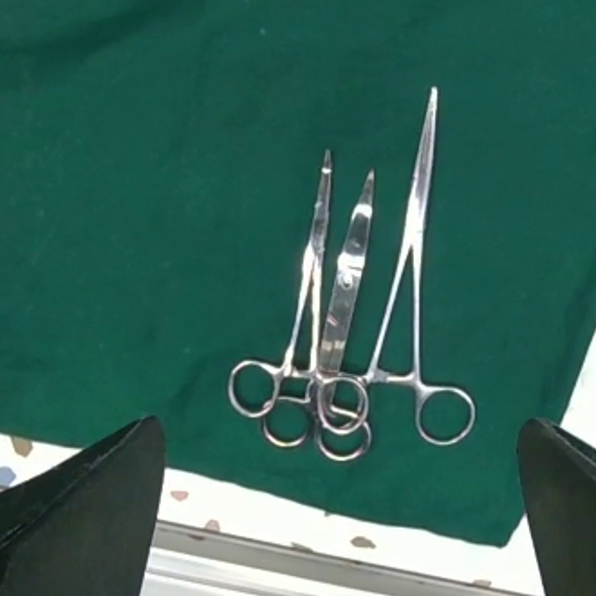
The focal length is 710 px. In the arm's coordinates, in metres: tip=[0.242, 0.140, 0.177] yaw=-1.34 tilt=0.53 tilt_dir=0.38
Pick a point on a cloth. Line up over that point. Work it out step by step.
Cloth: at (149, 73)
Going straight down, the gripper lands at: (376, 257)
Offset right in the image ~ -0.091 m
Offset up in the image ~ 0.075 m
Image right, in the arm's axes = (cos(yaw), sin(yaw)) = (cos(-1.34), sin(-1.34)) = (0.229, -0.973)
Image up, in the arm's axes = (-sin(yaw), cos(yaw)) = (0.973, 0.229)
Move = offset right * image right + offset up * image up = -0.091 * (0.229, -0.973) + 0.075 * (0.973, 0.229) = (0.052, 0.106) m
Target = tip + move = (0.242, 0.140) + (0.052, 0.106) = (0.294, 0.246) m
Distance to move = sqrt(0.052**2 + 0.106**2) = 0.118 m
Lined up before the move (within 0.02 m)? 0.118 >= 0.02, so no
